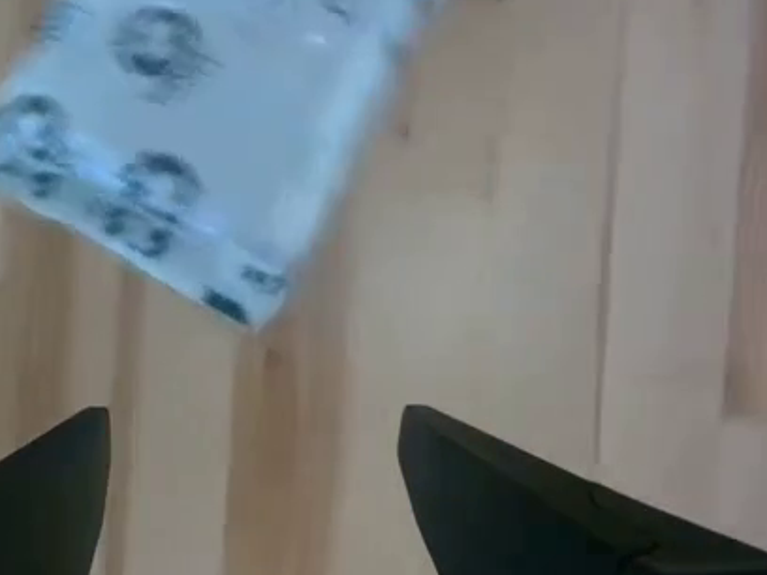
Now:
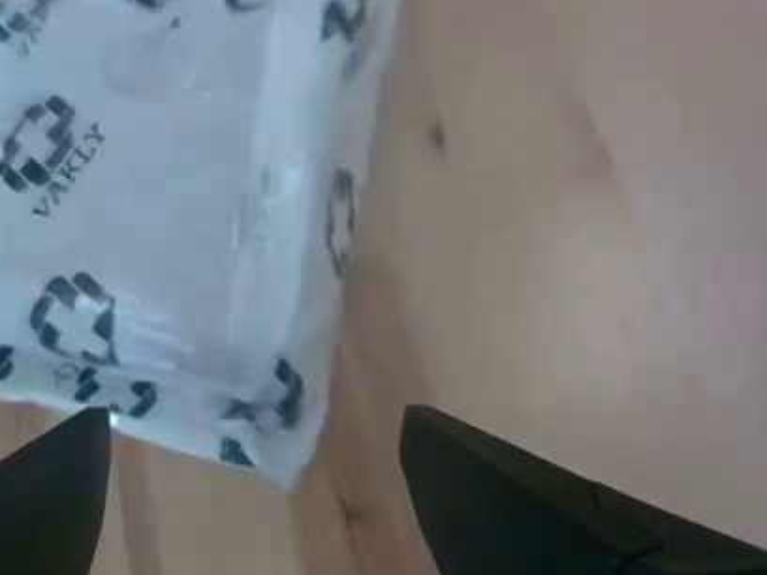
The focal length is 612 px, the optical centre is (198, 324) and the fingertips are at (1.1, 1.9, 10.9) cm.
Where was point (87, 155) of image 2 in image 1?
[205, 72]
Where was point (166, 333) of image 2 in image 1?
[226, 214]
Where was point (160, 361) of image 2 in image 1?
[208, 227]
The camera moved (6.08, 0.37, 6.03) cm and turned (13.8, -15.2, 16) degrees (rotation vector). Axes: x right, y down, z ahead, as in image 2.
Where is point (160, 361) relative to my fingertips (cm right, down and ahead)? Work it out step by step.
In image 1: (208, 227)
Lens distortion: small
Corrected for the turn = (208, 227) rotated by (-13.8, 15.2, -16) degrees = (365, 351)
Parallax in x = 365 − 160 = 205 px
Pixels from centre = 365 − 198 = 167 px
Depth = (focal length × move right − pixels from centre × move ahead) / parallax = (612 × 6.08 − 167 × 6.03) / 205 = (3720.96 − 1007.01) / 205 = 2713.95 / 205 = 13.2 cm
Right of the camera = (x − centre x) × depth / focal length = (160 − 198) × 13.2 / 612 = -0.8 cm
Down from the camera = (y − centre y) × depth / focal length = (361 − 324) × 13.2 / 612 = 0.8 cm
From the fingertips = (right, down, depth) − fingertips = (-0.8, 0.8, 13.2) − (1.1, 1.9, 10.9) = (-1.9, -1.1, 2.3) cm
If I closed now, would that point be between the fingertips? no
